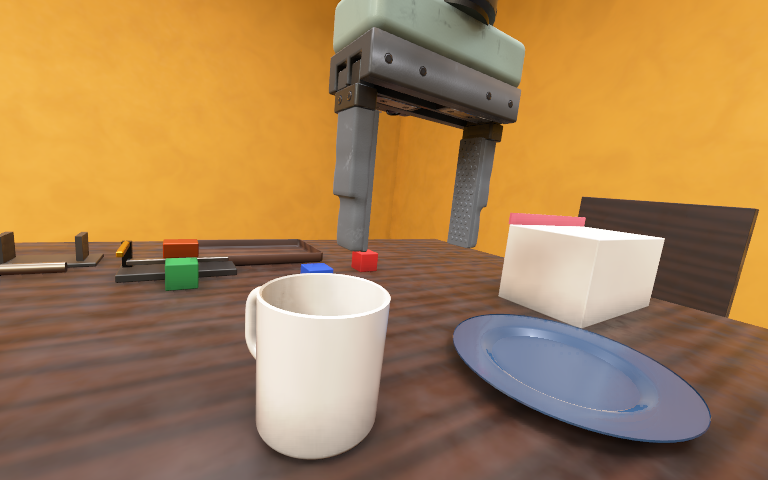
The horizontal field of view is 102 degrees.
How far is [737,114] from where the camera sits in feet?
6.878

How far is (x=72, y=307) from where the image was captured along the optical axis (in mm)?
364

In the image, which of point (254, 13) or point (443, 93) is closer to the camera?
point (443, 93)

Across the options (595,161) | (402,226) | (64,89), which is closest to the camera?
(595,161)

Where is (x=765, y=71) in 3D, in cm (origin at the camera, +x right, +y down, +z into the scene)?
(241.8, -106.8, 199.6)

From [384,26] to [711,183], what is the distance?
3.094m

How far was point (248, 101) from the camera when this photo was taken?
394.9cm

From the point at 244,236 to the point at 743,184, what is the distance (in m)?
4.764

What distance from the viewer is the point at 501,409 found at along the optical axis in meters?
0.259

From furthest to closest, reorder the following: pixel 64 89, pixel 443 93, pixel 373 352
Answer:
pixel 64 89 > pixel 373 352 > pixel 443 93

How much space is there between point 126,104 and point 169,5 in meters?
1.161

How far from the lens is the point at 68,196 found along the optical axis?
126.98 inches

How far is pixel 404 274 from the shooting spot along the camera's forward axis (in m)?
0.648

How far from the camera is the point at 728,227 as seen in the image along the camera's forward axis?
828 millimetres

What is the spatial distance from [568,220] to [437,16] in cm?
60.3

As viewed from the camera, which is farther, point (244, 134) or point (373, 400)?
point (244, 134)

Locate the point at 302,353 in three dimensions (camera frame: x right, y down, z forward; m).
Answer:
(-0.046, 0.064, 0.179)

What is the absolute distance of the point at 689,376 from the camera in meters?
0.343

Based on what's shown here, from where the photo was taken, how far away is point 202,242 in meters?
0.687

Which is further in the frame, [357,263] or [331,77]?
[357,263]

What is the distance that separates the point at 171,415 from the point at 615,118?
344.2 cm

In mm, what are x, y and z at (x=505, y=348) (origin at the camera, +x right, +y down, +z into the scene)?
(137, 123, 356)

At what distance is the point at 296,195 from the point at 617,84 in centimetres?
377.3
